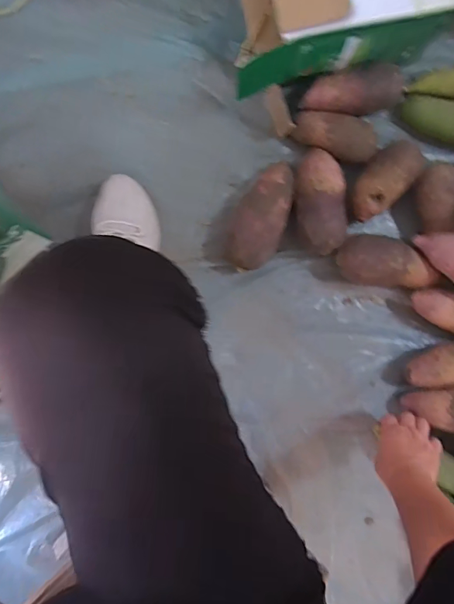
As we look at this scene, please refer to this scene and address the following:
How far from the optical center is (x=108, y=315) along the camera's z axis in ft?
0.87

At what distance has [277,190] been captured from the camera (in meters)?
0.62

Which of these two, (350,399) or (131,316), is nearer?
(131,316)

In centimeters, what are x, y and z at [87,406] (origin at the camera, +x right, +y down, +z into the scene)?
(-8.5, 6.3, 25.4)

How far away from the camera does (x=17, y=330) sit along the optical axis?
226mm

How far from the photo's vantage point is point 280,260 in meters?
0.66

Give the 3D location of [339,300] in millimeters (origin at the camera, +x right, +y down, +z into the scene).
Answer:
(185, -2, 689)

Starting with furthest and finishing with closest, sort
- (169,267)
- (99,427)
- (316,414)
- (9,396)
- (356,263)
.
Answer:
(316,414) → (356,263) → (169,267) → (99,427) → (9,396)

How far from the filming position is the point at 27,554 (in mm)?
637

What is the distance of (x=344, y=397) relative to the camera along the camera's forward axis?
2.271 feet

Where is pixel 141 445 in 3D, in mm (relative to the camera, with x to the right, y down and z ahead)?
(-56, 95, 276)

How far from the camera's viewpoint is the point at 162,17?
2.075 ft

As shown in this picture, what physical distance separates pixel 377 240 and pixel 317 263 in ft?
0.32

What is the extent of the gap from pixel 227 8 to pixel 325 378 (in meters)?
0.62

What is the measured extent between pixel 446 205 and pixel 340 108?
221 mm

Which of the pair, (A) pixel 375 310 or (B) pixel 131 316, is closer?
(B) pixel 131 316

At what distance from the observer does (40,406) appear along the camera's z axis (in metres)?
0.23

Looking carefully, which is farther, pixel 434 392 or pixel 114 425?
pixel 434 392

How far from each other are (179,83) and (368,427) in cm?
63.0

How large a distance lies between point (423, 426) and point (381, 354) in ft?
0.42

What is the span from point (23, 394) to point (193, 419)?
0.364 ft

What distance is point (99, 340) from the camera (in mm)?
262

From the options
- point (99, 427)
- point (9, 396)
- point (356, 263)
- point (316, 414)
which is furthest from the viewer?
point (316, 414)
